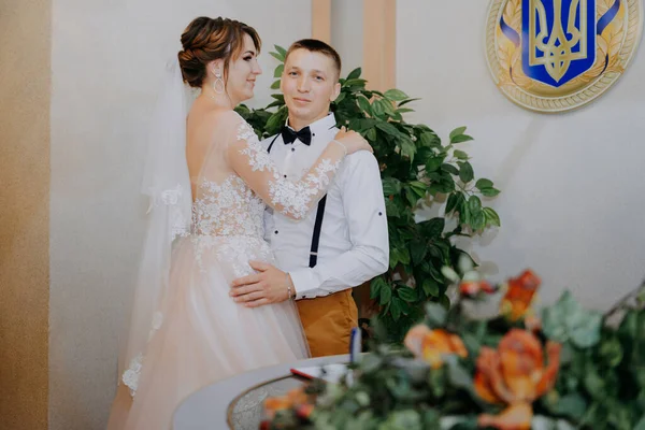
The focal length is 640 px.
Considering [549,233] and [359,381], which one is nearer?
[359,381]

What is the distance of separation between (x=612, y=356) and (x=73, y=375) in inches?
105

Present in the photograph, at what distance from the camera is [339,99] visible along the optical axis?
2883mm

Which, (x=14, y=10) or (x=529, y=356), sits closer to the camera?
(x=529, y=356)

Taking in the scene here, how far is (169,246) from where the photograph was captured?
212 centimetres

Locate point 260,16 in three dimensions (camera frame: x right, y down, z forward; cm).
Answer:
(-34, -109, 350)

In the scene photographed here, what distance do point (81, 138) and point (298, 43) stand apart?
1.16 meters

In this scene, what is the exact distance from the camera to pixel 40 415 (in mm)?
2863

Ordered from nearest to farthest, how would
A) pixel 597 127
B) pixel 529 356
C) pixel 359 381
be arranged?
pixel 529 356, pixel 359 381, pixel 597 127

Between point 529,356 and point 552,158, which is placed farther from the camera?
point 552,158

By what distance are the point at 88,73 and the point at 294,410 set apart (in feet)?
8.35

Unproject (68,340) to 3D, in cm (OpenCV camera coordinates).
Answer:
(-114, 56, 287)

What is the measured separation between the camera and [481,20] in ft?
10.5

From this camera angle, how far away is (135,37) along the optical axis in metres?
3.01

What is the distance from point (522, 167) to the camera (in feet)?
9.88

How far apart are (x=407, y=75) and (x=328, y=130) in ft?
4.34

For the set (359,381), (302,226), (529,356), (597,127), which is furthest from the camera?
(597,127)

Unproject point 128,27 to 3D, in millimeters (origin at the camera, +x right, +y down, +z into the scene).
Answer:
(-909, -879, 2990)

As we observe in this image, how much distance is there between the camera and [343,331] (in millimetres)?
2305

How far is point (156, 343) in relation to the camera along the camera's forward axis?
2006 millimetres

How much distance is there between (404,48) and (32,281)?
228cm

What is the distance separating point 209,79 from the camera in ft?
7.33

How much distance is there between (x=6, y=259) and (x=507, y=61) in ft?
8.71
